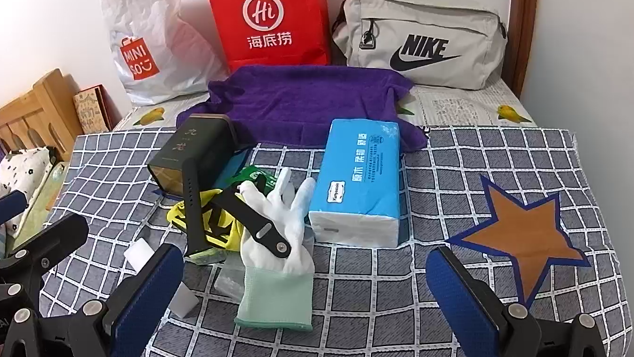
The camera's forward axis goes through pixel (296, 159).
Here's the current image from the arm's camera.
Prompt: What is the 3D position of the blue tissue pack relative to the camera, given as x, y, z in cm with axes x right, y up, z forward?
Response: 5.6, -2.0, 28.8

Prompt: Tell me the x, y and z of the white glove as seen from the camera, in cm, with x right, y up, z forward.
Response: -2.6, -5.8, 28.7

